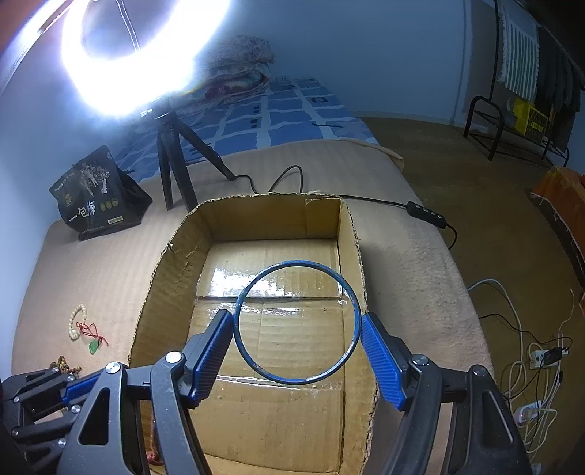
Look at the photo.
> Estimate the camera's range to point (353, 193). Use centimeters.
about 31.6 centimeters
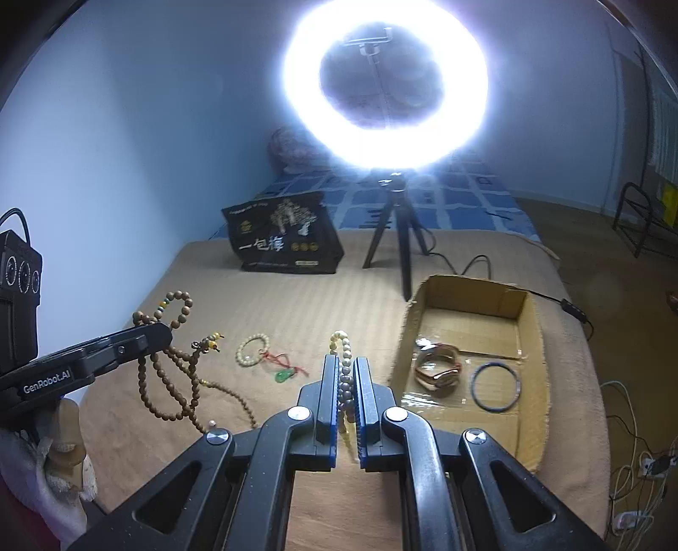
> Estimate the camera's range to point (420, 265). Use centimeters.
about 48.6 centimeters
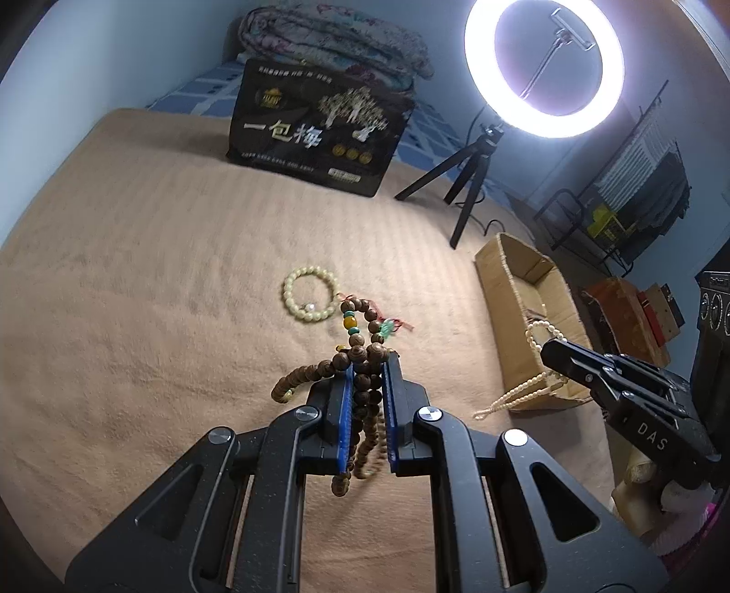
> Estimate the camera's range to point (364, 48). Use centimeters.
about 73.9 centimeters
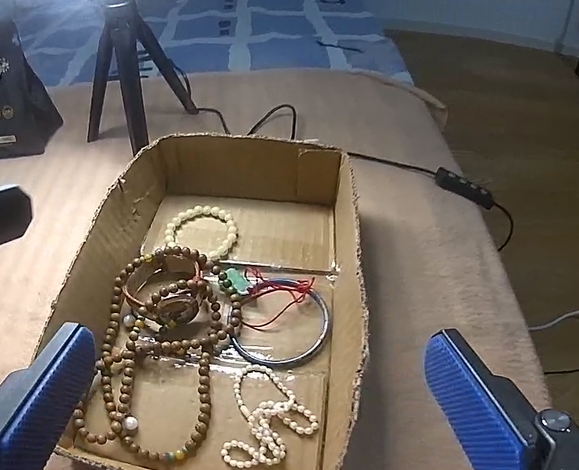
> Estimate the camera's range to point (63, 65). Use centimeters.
about 62.4 centimeters
